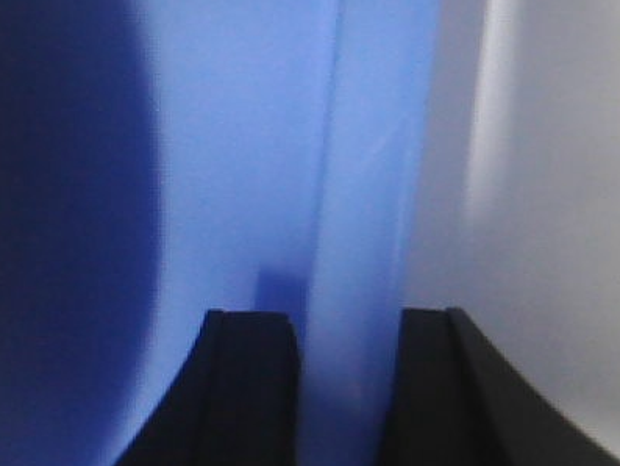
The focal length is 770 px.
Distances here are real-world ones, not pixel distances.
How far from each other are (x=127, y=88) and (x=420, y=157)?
0.177 ft

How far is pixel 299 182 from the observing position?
0.136 meters

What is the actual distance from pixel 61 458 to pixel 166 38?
0.250 ft

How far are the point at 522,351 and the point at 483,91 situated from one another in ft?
0.160

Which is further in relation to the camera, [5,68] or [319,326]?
[5,68]

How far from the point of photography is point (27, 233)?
14.0 centimetres

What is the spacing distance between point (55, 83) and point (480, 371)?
0.091m

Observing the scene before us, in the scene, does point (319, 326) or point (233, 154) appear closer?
point (319, 326)

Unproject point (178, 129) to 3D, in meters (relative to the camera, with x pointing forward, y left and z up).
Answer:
(0.138, 0.024, 0.019)

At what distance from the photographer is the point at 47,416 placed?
0.466 ft

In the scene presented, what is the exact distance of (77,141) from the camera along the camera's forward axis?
14.0 centimetres

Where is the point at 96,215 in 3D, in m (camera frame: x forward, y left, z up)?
(0.141, 0.038, 0.003)

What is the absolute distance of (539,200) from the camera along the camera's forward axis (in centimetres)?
14.4

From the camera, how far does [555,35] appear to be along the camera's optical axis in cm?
14.0

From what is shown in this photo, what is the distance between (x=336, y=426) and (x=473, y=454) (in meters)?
0.022

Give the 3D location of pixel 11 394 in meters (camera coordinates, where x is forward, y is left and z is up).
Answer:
(0.140, 0.051, -0.028)

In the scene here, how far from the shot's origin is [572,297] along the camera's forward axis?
0.469ft

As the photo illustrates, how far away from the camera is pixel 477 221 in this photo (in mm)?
144

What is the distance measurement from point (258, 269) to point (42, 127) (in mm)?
46

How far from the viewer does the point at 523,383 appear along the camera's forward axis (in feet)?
0.291
